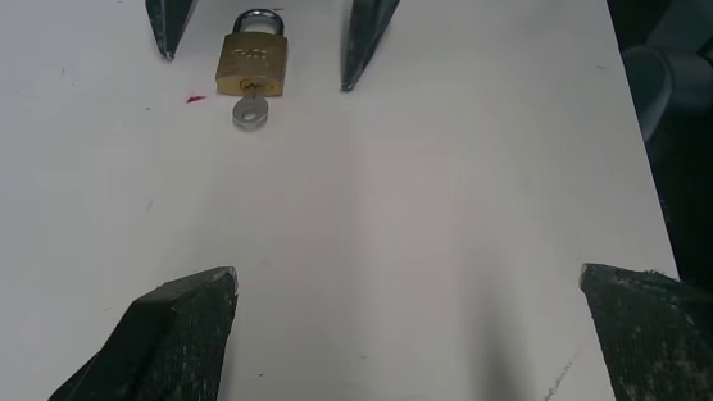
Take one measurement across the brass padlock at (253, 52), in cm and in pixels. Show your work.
Physical size ≈ 2.3 cm
Edges: (222, 48), (286, 57)
Size in pixels = √((286 − 222)² + (57 − 48)²) = 65 px
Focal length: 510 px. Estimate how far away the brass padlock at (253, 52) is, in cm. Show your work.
Distance from the camera = focal length × physical size ÷ size in pixels = 510 × 2.3 ÷ 65 = 18.0 cm
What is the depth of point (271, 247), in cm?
15.3
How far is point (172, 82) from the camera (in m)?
0.18
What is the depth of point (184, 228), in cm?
15.5
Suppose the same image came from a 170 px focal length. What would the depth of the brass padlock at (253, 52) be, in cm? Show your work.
Distance from the camera = focal length × physical size ÷ size in pixels = 170 × 2.3 ÷ 65 = 6.0 cm
